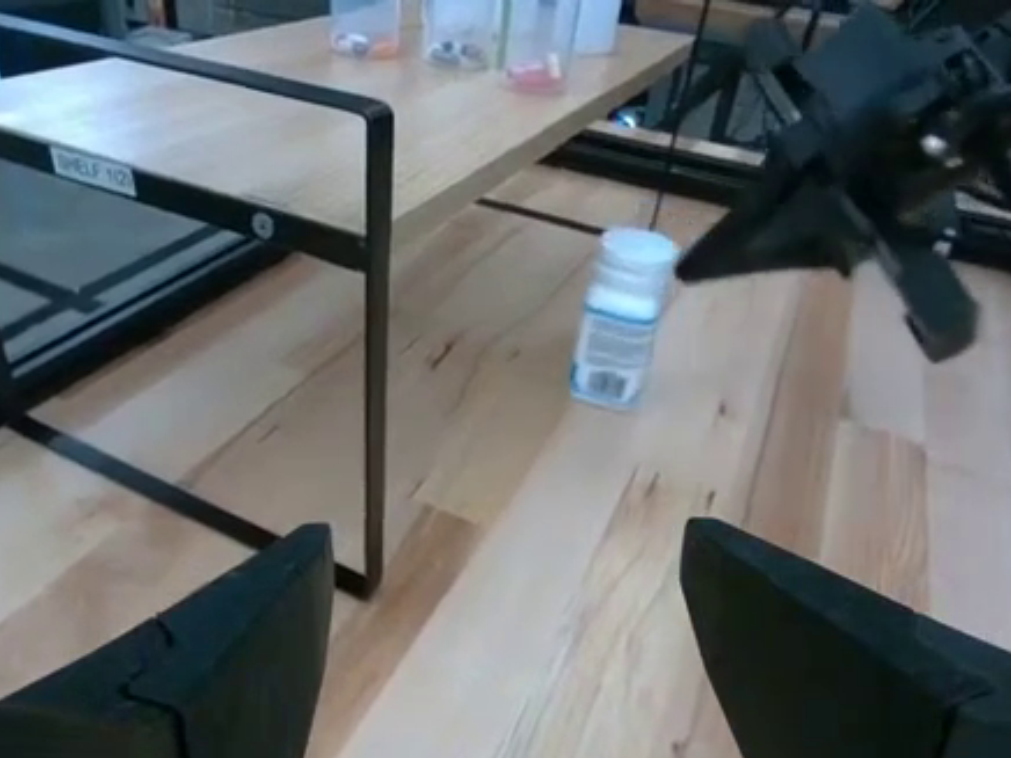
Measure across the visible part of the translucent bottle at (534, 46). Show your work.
True span ≈ 3.4 cm
Edge pixels: (497, 46), (571, 46)
Apparent span = 571 - 497 = 74 px
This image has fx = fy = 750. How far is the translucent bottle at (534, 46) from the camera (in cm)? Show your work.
Depth = focal length × true span / apparent span = 750 × 3.4 / 74 = 34.5 cm
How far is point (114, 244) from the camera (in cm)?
235.5
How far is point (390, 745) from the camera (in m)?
0.244
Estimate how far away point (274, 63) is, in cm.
35.0
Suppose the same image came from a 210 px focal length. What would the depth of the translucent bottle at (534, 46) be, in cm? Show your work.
Depth = focal length × true span / apparent span = 210 × 3.4 / 74 = 9.6 cm
